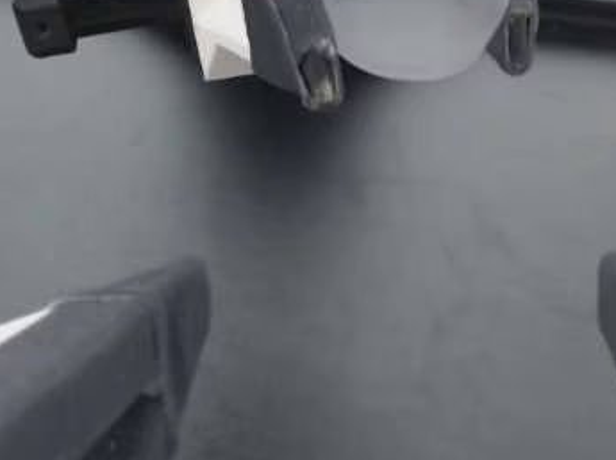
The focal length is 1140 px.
Q1. Looking at this photo, what's the depth of the spot at (545,229)? A rough figure will do.
A1. 45 centimeters

Q2. Estimate how far from the lens the spot at (368,173) is. A rough figure will do.
A2. 47 centimeters

Q3. I need the actual distance from the spot at (202,435) to the spot at (86,102), not the on-screen one. A rough figure will do.
A3. 20 centimeters

Q4. Compute the depth of the spot at (202,435) in camera coordinates. A rough figure will do.
A4. 36 centimeters

Q5. I wonder if the spot at (134,66) is further away from the camera than the spot at (308,320).
A5. yes

Q6. the depth at the spot at (86,102)? A rough figure will do.
A6. 50 centimeters

Q7. Tell me the distance from the camera to the spot at (402,364). A rough figure will do.
A7. 39 centimeters

